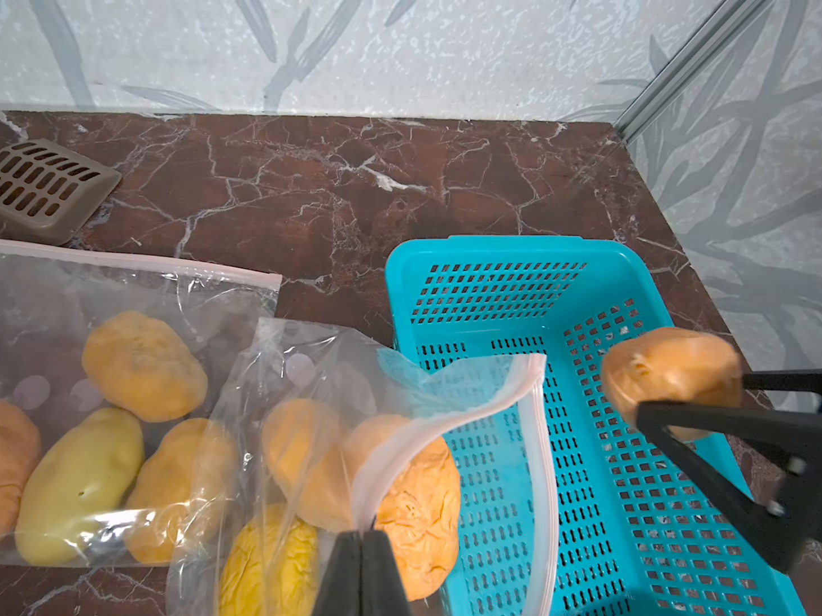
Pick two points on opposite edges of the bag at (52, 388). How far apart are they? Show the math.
True span ≈ 22.2 cm
Endpoints: (33, 563), (68, 248)
Span in pixels = √((68 − 33)² + (563 − 248)²) = 317 px
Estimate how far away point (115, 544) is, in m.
0.239
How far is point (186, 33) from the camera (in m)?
0.391
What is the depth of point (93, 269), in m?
0.318
